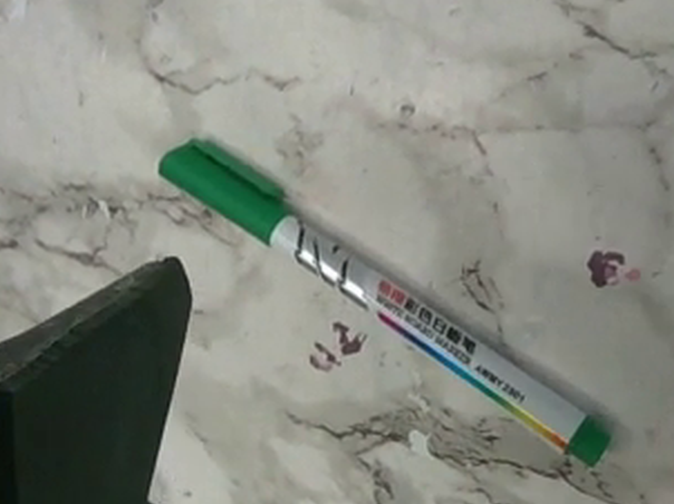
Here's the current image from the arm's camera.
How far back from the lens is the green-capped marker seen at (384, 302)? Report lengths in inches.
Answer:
9.0 in
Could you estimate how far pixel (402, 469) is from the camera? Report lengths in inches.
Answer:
9.6 in
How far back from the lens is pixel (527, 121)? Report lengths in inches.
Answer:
7.6 in
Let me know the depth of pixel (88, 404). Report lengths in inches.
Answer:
4.8 in
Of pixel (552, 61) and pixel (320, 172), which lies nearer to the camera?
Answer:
pixel (552, 61)
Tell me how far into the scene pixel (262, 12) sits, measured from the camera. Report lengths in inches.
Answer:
9.0 in
